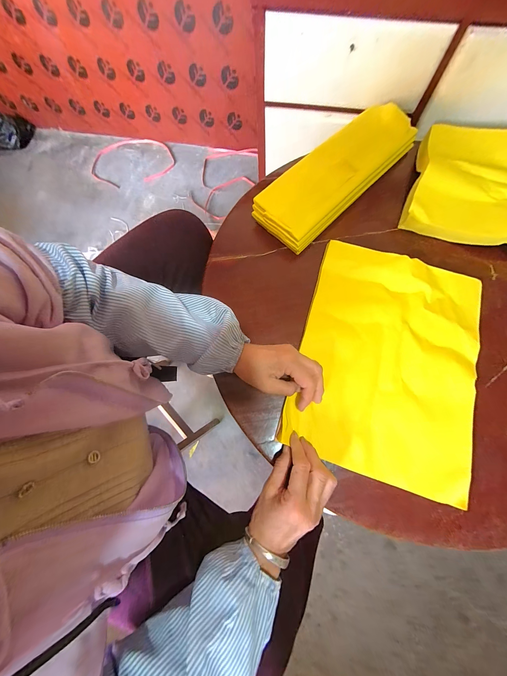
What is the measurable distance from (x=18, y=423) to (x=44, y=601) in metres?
0.120

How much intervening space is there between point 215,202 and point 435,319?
45.47 inches

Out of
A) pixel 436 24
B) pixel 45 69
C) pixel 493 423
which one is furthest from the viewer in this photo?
pixel 45 69

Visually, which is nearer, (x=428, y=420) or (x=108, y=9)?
(x=428, y=420)

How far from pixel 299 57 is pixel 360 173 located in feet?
0.953

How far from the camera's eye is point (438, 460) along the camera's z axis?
31.3 centimetres

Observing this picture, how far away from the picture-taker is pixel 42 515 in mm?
174

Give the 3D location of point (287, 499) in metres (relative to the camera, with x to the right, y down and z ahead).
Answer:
(0.041, 0.194, 0.272)

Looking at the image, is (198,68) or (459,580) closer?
(459,580)

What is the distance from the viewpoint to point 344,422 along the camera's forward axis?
1.136ft

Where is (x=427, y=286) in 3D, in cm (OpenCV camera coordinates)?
(29.2, -8.7, 38.0)

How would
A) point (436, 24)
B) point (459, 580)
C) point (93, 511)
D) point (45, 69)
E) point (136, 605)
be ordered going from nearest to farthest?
1. point (93, 511)
2. point (136, 605)
3. point (436, 24)
4. point (459, 580)
5. point (45, 69)

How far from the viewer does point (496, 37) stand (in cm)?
38.8

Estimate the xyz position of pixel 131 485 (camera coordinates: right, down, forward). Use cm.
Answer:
(-11.9, 14.4, 22.1)

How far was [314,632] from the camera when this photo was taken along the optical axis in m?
0.686

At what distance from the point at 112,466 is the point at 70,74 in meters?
1.673

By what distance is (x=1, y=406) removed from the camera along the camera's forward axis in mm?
123

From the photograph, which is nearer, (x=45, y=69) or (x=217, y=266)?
(x=217, y=266)

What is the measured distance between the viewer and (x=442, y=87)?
1.520 feet

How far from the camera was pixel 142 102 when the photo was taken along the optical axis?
107.5cm

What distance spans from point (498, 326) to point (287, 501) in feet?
1.434

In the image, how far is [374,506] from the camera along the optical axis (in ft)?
1.036

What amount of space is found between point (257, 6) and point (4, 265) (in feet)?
2.127
